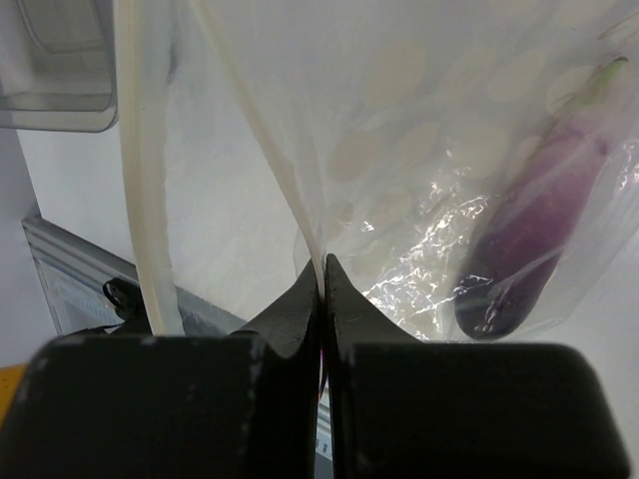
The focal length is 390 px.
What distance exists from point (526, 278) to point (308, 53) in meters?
0.231

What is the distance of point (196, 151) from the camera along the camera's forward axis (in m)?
0.380

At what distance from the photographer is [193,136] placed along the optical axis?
1.226 ft

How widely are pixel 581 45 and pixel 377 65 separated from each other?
12.0 cm

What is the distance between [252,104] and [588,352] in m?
0.324

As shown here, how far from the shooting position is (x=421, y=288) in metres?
0.327

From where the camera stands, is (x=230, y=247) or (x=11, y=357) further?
(x=11, y=357)

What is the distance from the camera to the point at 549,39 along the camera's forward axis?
0.217 m

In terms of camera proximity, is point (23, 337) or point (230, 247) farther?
point (23, 337)

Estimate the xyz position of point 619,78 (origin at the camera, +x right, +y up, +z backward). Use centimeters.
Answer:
(16.0, 8.9, -20.9)

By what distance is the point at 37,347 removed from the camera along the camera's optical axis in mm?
708

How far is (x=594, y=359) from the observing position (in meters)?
0.278

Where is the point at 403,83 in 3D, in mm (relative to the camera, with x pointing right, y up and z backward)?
(55, 109, -266)

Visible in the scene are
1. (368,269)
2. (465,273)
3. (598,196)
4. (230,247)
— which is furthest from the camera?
(230,247)

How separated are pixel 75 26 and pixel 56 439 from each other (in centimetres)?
48.2

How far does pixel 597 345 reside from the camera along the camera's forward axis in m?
0.274

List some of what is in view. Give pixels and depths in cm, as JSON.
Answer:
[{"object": "eggplant", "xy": [519, 239], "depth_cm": 27.3}]

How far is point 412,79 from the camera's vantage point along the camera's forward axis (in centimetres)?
26.2
